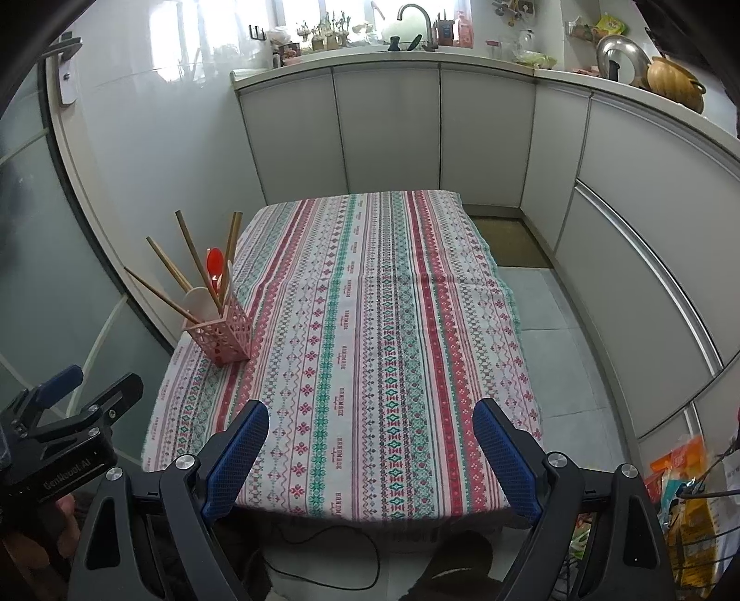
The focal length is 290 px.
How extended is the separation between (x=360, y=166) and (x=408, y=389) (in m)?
1.043

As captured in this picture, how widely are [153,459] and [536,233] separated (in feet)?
4.707

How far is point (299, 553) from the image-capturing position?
478 millimetres

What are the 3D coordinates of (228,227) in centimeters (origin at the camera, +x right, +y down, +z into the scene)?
(-53.8, -36.7, 92.7)

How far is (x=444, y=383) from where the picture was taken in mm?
381

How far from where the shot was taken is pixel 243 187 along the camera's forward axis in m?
1.006

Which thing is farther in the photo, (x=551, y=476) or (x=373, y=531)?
(x=373, y=531)

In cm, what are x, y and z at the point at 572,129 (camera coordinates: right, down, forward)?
(66.4, -64.6, 59.4)

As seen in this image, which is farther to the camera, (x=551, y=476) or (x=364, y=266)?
(x=364, y=266)

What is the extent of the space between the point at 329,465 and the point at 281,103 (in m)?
1.232

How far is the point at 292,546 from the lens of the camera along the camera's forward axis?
1.602 ft

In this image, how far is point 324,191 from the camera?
3.877ft

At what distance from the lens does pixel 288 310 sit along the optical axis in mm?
492

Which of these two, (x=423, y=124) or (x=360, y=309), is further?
(x=423, y=124)

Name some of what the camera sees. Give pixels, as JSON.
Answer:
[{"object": "black cable", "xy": [378, 560]}]

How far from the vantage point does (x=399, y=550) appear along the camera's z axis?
0.478m

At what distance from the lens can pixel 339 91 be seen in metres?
0.824

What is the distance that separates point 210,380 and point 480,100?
126.5 cm
